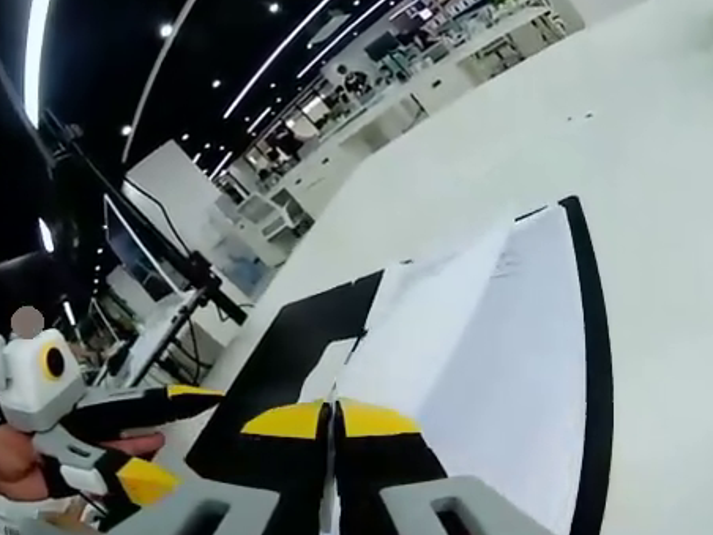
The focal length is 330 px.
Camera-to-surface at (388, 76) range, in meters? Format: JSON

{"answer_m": 4.900}

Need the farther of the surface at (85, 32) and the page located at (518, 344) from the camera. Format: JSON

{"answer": "surface at (85, 32)"}

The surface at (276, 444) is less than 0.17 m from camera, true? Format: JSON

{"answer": true}

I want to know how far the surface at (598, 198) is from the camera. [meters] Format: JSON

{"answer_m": 0.234}

